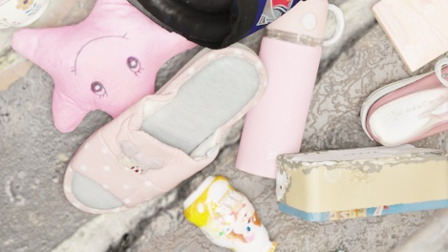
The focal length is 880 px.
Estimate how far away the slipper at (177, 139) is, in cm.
93.5
